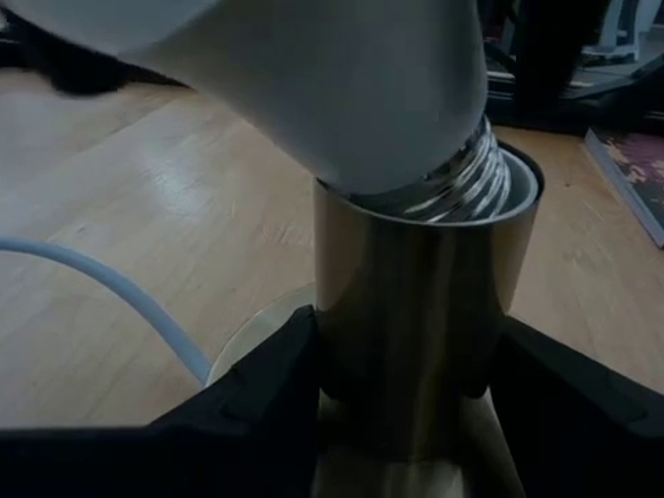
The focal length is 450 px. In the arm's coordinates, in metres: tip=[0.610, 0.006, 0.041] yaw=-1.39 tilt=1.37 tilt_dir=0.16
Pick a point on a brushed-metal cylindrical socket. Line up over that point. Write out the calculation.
Brushed-metal cylindrical socket: at (425, 318)
Where the gripper would land: (390, 416)
Gap right in the picture: about -0.003 m
Gap up in the picture: about -0.027 m, ignoring height (the point only appears above the landing spot because of the viewpoint)
Picture right, in the arm's axes = (cos(yaw), sin(yaw)) = (cos(-1.39), sin(-1.39)) = (0.180, -0.984)
Picture up, in the arm's axes = (-sin(yaw), cos(yaw)) = (0.984, 0.180)
Move = gap right * picture right + gap up * picture up = -0.003 * (0.180, -0.984) + (-0.027) * (0.984, 0.180) = (-0.027, -0.002) m
Goal = tip + move = (0.610, 0.006) + (-0.027, -0.002) = (0.583, 0.004) m
Distance to move = sqrt((-0.027)^2 + (-0.002)^2) = 0.027 m
Lined up already (within 0.02 m)? 0.027 >= 0.02, so no
